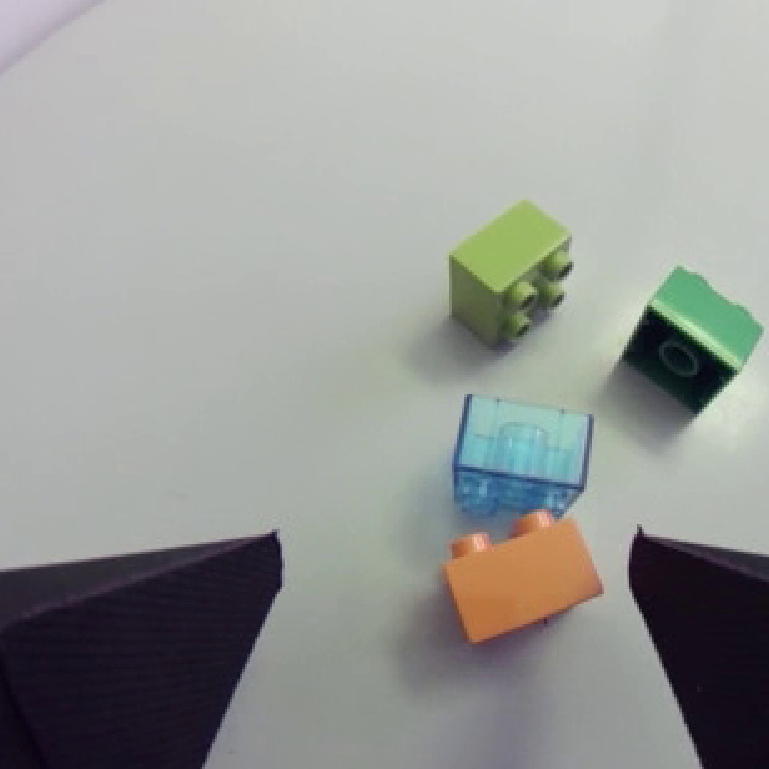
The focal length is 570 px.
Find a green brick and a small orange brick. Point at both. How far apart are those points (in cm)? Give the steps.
Green brick: pixel (695, 335), depth ~ 14.0 cm
Small orange brick: pixel (523, 580), depth ~ 11.8 cm
Offset across the image ~ 7.4 cm
Depth offset = 14.0 - 11.8 = 2.2 cm
Straight-line distance = sqrt(offset across the image**2 + depth offset**2) = sqrt(7.4**2 + 2.2**2) = 7.7 cm
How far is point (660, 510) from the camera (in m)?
0.15
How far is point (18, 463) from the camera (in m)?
0.16
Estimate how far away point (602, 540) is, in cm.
15.1
